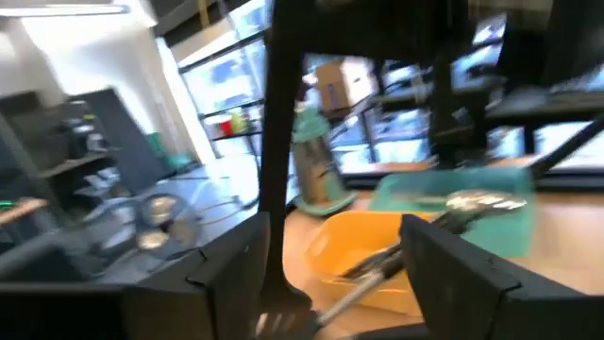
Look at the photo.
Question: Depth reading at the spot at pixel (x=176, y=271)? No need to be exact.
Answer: The camera is separated from the spot at pixel (x=176, y=271) by 6 cm.

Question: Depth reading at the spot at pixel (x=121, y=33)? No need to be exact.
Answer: The camera is separated from the spot at pixel (x=121, y=33) by 444 cm.

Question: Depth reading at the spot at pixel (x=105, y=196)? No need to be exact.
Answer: The camera is separated from the spot at pixel (x=105, y=196) by 326 cm.

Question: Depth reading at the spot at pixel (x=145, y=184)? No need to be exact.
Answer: The camera is separated from the spot at pixel (x=145, y=184) by 469 cm.

